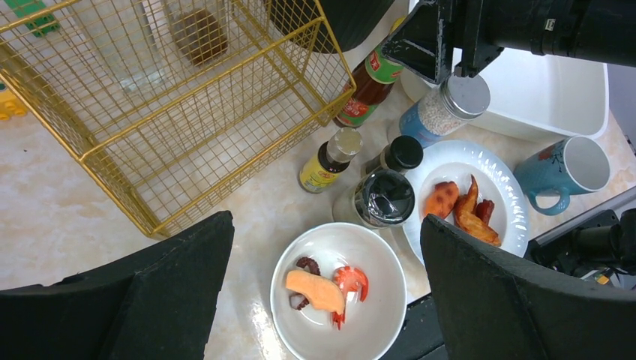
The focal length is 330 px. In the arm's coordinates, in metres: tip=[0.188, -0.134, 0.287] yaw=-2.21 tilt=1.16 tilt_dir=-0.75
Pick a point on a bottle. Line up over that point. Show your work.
Bottle: at (330, 161)
Spot straight below the gripper: (269, 253)
Offset right in the image ≈ 0.046 m
Offset up in the image ≈ 0.087 m
Image right, in the arm's axes = (cos(yaw), sin(yaw)) = (cos(-2.21), sin(-2.21)) = (-0.597, -0.803)
Image up, in the arm's axes = (-sin(yaw), cos(yaw)) = (0.803, -0.597)
Move = offset right × image right + offset up × image up = 0.046 × (-0.597, -0.803) + 0.087 × (0.803, -0.597) = (0.042, -0.089) m
Goal = tip + move = (0.188, -0.134) + (0.042, -0.089) = (0.230, -0.223) m
Distance to move = √(0.042² + (-0.089)²) = 0.098 m
Already lined up (within 0.02 m)? 0.098 ≥ 0.02, so no
